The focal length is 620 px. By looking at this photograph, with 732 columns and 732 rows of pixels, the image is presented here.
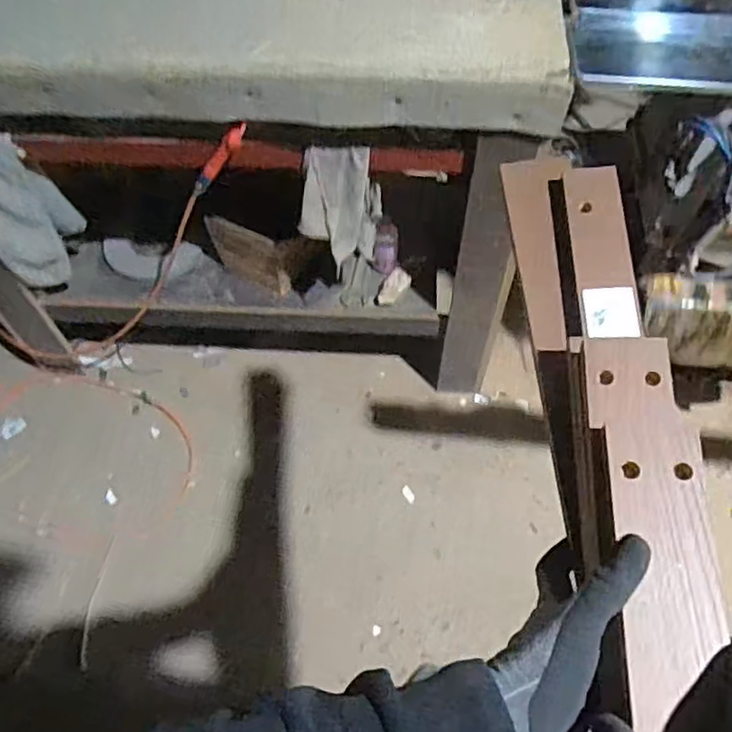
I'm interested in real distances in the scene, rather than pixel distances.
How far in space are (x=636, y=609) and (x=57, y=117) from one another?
3.806 ft

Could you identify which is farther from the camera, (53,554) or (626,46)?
(53,554)

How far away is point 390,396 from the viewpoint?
5.527 feet

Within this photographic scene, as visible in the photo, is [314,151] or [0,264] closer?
[314,151]

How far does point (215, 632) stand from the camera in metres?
1.407

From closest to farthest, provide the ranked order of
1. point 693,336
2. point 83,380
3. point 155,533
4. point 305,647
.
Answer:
point 693,336 < point 305,647 < point 155,533 < point 83,380

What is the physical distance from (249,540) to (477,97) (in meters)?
1.118

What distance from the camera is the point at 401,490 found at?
5.180ft

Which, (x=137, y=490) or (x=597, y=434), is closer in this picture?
(x=597, y=434)

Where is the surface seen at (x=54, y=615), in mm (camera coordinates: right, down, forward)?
(-715, 573, 1429)

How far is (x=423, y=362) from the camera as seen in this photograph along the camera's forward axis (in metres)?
1.672

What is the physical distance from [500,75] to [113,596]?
1.339 meters

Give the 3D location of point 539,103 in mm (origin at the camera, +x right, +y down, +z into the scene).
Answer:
(256, -387, 918)

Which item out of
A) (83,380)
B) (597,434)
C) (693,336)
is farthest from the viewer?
(83,380)

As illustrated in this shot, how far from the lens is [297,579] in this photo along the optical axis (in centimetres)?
147.2

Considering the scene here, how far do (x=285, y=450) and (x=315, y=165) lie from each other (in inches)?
31.71

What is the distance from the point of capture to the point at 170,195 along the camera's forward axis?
1.464m

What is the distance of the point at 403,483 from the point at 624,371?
117.9cm

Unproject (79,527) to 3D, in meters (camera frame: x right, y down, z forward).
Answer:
(-0.705, 0.399, 1.534)

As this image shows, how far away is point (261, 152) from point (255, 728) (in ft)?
3.079

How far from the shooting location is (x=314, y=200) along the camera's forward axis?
3.720 feet

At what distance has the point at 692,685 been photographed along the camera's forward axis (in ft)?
1.161

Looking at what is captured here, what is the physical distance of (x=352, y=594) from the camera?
1.450 m
